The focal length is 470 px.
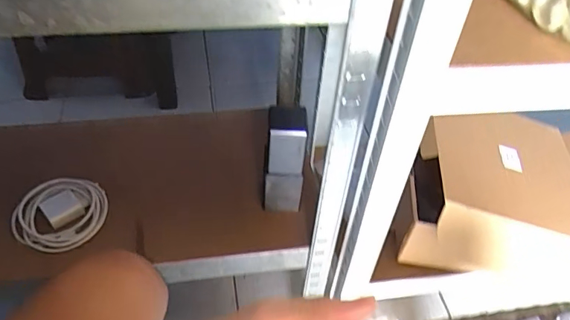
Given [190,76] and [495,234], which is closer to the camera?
[495,234]

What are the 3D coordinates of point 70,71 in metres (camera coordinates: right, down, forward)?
(-0.599, -0.246, 1.299)

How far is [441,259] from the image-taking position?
65.9cm

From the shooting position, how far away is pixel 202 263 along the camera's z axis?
617mm

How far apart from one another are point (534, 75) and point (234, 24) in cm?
27.7

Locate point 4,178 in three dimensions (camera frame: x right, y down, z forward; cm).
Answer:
(-46.6, 3.0, 77.1)

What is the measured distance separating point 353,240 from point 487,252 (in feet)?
0.62

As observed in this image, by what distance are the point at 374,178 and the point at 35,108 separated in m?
1.16

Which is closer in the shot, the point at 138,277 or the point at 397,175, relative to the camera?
the point at 138,277

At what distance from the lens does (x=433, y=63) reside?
40.5 cm

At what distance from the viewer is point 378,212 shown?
21.87 inches

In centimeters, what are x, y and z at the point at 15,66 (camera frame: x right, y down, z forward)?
(-73.3, -25.5, 126.8)

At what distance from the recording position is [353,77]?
0.43 m

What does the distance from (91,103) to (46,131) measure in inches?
24.74

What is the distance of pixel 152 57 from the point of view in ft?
4.13

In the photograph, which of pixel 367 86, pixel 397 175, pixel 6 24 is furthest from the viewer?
pixel 397 175

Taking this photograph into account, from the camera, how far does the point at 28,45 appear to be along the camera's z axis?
1.22m

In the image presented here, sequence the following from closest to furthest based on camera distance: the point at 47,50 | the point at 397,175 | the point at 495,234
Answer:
the point at 397,175
the point at 495,234
the point at 47,50

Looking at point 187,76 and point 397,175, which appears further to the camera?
point 187,76

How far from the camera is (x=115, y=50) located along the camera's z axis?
1.23 m

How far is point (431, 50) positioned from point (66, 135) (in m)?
0.60

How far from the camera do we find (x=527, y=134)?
72.6 centimetres

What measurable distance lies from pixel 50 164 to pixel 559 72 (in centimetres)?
73.1
